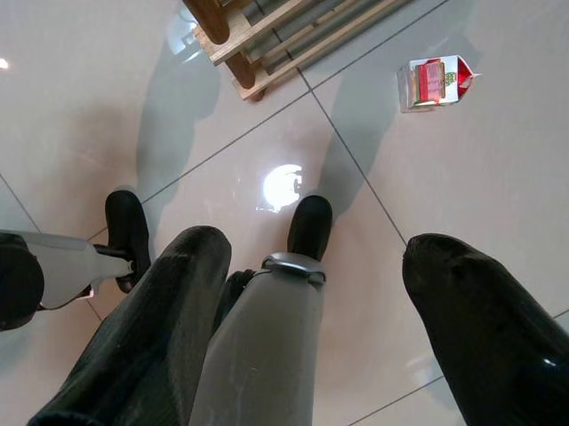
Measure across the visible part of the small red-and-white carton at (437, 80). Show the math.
Real span ≈ 7.1 cm
Endpoints: (435, 58), (441, 106)
Span in pixels = √((441 − 435)² + (106 − 58)²) = 48 px
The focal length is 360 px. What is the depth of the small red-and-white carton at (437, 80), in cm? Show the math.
Depth = focal length × real span / span in pixels = 360 × 7.1 / 48 = 53.2 cm
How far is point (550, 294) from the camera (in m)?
0.613
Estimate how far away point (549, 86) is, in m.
0.568
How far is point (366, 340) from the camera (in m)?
0.659
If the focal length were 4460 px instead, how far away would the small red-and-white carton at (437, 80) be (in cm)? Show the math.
Depth = focal length × real span / span in pixels = 4460 × 7.1 / 48 = 659.7 cm
